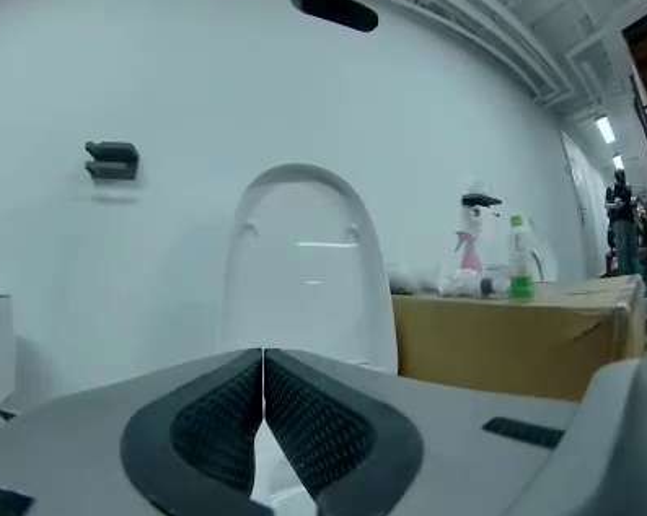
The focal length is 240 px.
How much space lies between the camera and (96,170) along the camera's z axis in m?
0.577

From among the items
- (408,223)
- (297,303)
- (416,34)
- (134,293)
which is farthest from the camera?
(416,34)

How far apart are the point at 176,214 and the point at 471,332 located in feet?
2.882

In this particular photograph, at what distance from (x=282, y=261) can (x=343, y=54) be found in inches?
50.71

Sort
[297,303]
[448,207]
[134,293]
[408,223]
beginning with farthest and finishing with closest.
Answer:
[448,207], [408,223], [134,293], [297,303]

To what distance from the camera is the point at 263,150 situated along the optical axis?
0.888 m

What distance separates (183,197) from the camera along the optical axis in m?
0.747

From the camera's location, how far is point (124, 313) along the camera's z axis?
64.1 cm

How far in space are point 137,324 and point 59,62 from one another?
4.232ft

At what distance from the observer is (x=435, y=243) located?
4.080 feet

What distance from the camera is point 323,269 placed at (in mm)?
606

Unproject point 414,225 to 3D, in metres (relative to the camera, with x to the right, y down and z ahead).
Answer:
(0.442, -0.150, 1.189)

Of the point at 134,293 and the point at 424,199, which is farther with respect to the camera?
the point at 424,199

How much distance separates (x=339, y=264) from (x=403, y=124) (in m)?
1.042

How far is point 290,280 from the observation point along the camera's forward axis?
22.61 inches

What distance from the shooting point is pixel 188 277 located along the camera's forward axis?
74.3 centimetres

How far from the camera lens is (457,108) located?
1507 mm

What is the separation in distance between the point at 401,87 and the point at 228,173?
3.898 feet

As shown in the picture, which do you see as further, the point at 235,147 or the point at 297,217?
the point at 235,147

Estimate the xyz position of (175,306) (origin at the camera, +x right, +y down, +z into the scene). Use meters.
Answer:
(-0.486, 0.177, 0.718)

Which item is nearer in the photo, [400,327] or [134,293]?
[400,327]

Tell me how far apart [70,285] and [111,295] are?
163 millimetres

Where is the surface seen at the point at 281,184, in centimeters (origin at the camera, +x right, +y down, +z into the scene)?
(-10.7, -19.3, 61.6)
